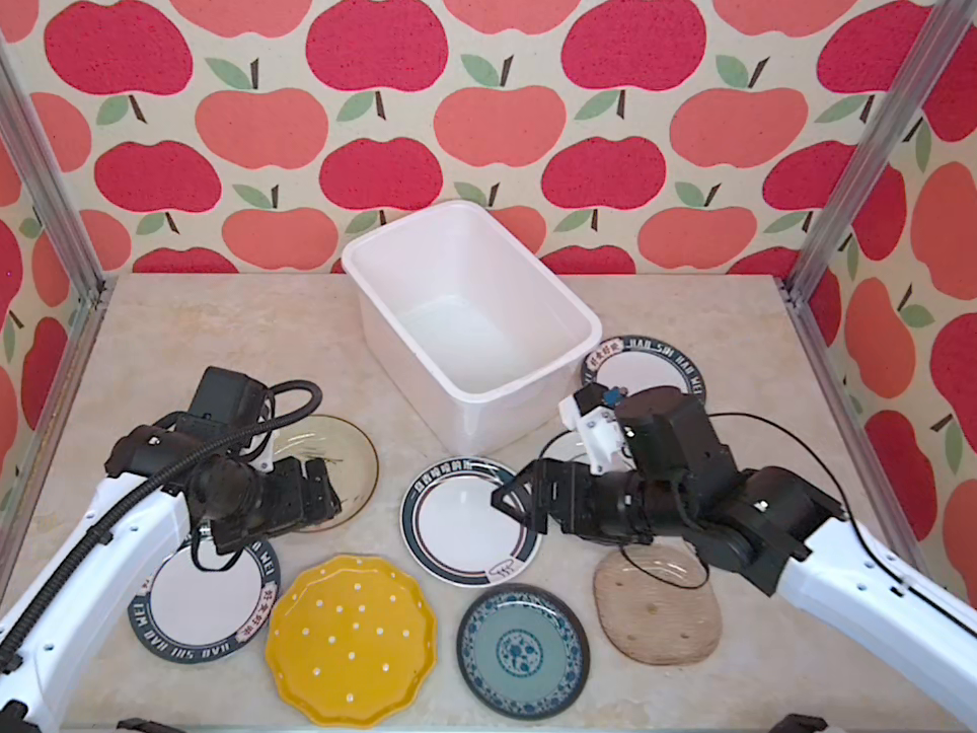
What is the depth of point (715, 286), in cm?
123.5
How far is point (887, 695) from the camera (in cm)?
83.1
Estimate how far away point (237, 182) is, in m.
1.129
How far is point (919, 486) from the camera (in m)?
0.962
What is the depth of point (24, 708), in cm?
41.4
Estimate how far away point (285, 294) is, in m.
1.221
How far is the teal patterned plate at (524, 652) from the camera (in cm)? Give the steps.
Actual size ≈ 15.4 cm
Endpoints: (456, 652), (592, 652)
Size in the image = 592 - 456 = 136 px
Focal length ≈ 740 px
Distance from the camera = focal length · actual size / size in the image = 740 · 15.4 / 136 = 83.8 cm
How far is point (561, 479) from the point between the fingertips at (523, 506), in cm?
9.6
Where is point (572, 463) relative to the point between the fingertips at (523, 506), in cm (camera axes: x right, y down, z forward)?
2.9, -5.8, -9.4
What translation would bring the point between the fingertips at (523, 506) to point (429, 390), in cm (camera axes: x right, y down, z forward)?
-9.3, -11.2, 13.2
